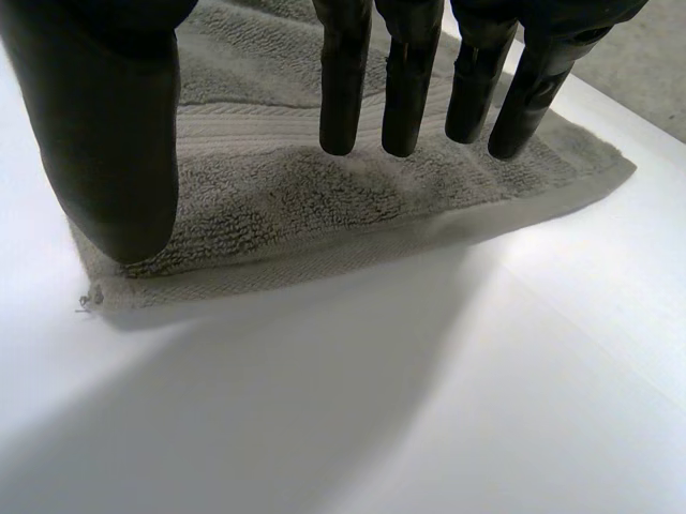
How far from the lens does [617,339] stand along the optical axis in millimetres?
191

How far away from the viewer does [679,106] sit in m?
0.552

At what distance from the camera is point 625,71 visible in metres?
0.570

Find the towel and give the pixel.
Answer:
(322,203)

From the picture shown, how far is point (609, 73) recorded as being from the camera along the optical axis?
582 millimetres

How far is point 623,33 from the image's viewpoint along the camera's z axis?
0.557 m

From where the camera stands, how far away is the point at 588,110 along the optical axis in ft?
1.585
